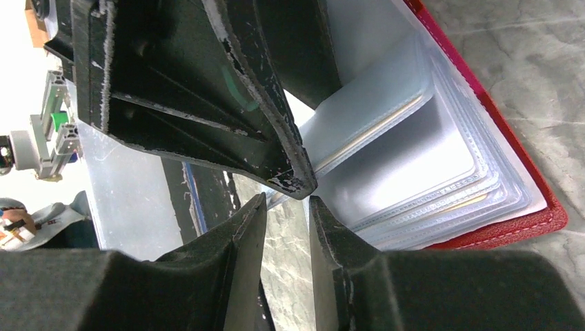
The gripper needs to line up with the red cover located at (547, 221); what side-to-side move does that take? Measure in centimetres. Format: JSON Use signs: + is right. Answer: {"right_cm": 9.9}
